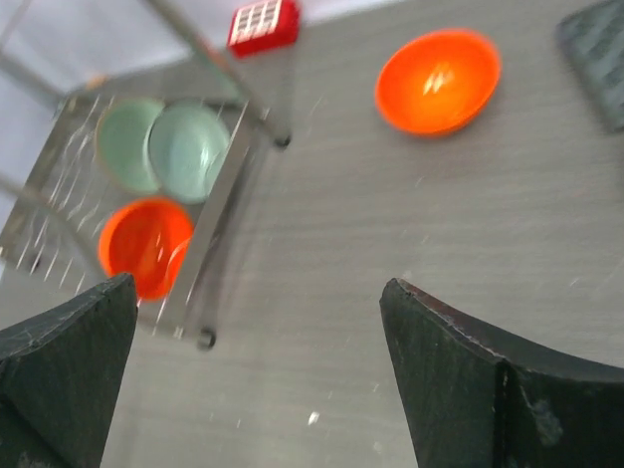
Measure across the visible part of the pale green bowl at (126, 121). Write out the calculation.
Real span: about 10.8 cm
Opposite edges: (125, 187), (131, 99)
Span in pixels = sqrt((131 - 125)^2 + (187 - 99)^2) = 88 px
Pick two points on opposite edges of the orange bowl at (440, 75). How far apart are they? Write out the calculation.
Real span: about 11.5 cm
Opposite edges: (394, 125), (483, 36)
Span in pixels = sqrt((483 - 394)^2 + (125 - 36)^2) = 126 px
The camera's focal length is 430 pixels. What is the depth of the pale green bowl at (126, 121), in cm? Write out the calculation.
Depth = focal length * real span / span in pixels = 430 * 10.8 / 88 = 52.8 cm
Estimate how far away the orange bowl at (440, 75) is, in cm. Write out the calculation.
Depth = focal length * real span / span in pixels = 430 * 11.5 / 126 = 39.2 cm
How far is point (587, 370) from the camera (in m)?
0.07
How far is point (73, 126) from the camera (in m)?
0.71
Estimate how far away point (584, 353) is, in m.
0.33
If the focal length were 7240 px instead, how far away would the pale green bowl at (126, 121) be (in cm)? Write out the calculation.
Depth = focal length * real span / span in pixels = 7240 * 10.8 / 88 = 888.5 cm
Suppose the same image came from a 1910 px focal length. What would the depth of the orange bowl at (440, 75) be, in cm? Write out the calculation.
Depth = focal length * real span / span in pixels = 1910 * 11.5 / 126 = 174.3 cm
